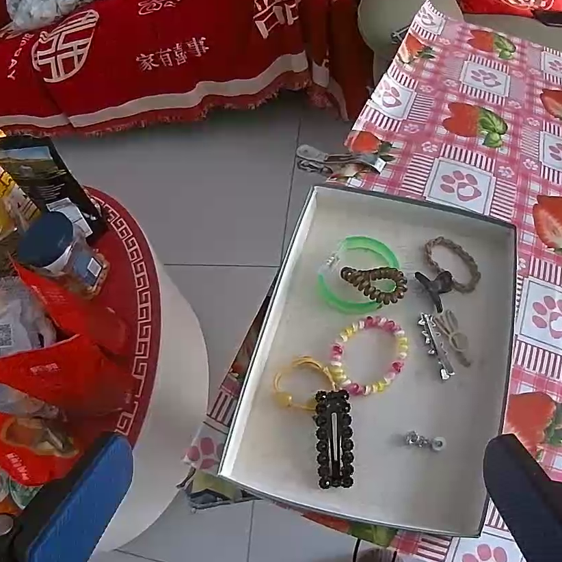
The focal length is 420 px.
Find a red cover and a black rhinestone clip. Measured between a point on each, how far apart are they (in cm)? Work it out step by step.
Red cover: at (164, 18), depth ≈ 90.3 cm
Black rhinestone clip: at (334, 438), depth ≈ 32.6 cm
Difference in the image plane ≈ 100.4 cm
Depth difference = 90.3 - 32.6 = 57.7 cm
Straight-line distance = √(difference in the image plane² + depth difference²) = √(100.4² + 57.7²) = 115.8 cm
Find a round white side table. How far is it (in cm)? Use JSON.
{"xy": [164, 394], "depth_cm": 61.7}
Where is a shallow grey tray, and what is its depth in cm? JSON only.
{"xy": [370, 486], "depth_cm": 32.0}
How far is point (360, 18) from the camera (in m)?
0.743
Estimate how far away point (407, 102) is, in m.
0.504
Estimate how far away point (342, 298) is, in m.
0.389
